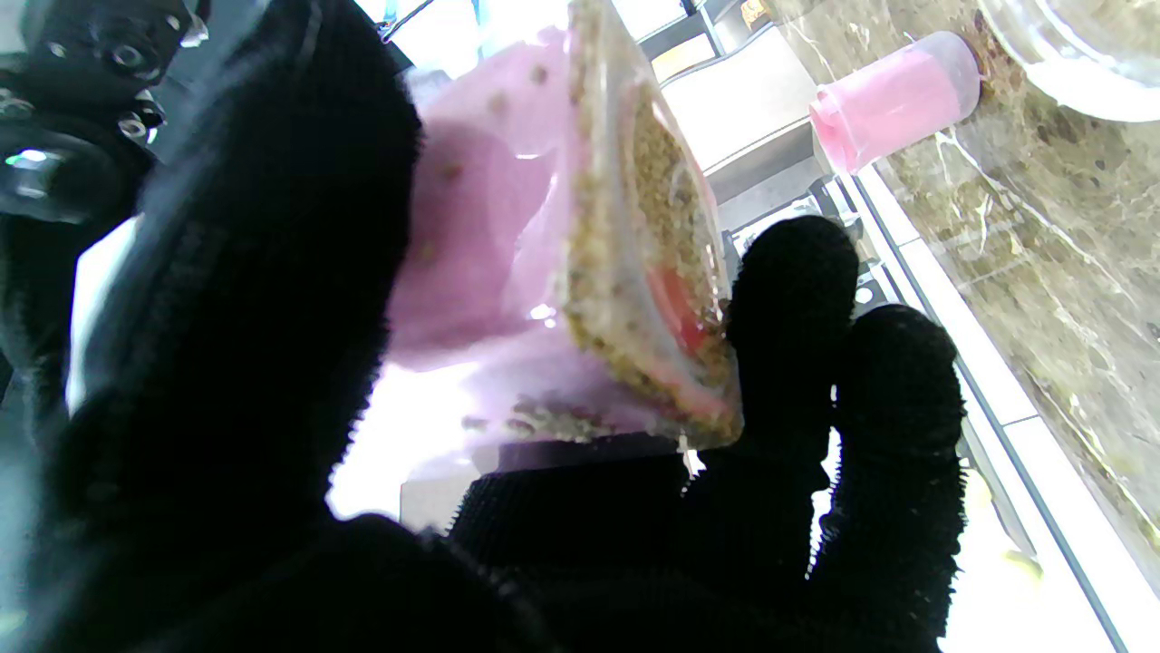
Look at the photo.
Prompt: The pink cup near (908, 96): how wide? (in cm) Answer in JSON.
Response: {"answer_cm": 5.7}

